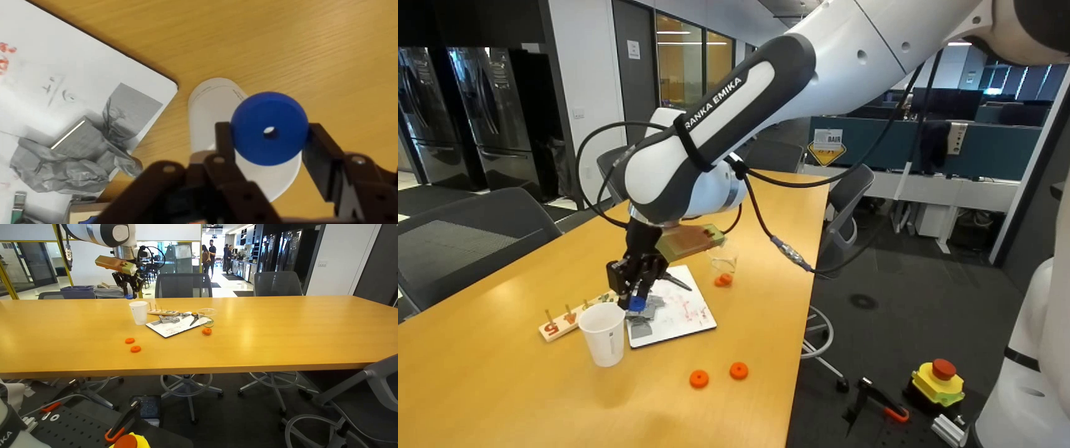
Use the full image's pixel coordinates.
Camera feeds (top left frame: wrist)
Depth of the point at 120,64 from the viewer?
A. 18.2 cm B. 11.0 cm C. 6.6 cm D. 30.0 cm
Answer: D
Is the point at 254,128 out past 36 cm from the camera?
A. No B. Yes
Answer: A
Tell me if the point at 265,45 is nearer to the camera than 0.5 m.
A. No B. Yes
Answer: B
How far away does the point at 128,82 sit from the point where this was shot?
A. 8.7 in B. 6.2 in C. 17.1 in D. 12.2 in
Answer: D
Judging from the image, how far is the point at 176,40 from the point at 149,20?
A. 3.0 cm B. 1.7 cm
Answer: A
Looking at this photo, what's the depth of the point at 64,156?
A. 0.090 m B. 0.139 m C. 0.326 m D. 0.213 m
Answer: C
